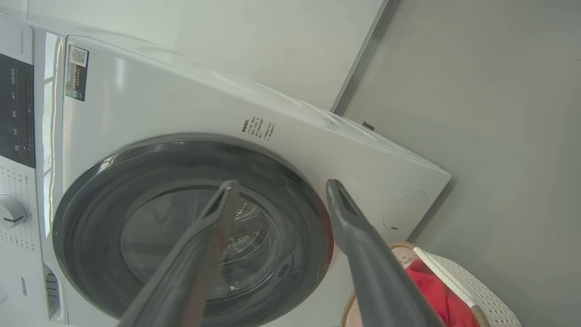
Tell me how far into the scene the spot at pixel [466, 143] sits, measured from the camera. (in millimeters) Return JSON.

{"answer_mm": 516}

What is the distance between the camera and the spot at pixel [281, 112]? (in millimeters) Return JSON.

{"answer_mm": 362}

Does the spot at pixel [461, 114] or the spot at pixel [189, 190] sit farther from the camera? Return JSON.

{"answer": "spot at pixel [461, 114]"}

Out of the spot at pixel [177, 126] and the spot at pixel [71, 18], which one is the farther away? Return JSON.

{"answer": "spot at pixel [71, 18]"}

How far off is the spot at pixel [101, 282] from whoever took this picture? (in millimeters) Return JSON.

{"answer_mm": 425}

